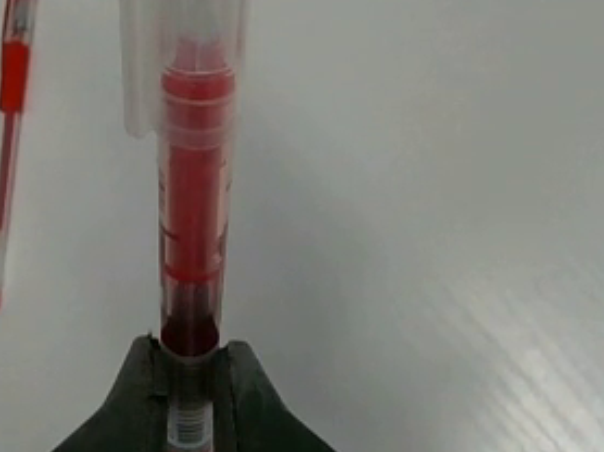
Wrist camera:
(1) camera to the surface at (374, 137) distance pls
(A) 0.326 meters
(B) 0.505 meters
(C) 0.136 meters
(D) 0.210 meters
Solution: A
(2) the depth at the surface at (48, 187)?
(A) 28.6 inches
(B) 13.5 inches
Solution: B
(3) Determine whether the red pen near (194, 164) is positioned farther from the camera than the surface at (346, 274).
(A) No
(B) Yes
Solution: A
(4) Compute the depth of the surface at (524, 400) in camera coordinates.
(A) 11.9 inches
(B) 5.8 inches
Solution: A
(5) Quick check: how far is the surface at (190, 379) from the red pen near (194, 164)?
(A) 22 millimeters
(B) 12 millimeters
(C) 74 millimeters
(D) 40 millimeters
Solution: D
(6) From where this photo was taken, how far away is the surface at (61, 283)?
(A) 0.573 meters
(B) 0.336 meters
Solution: B
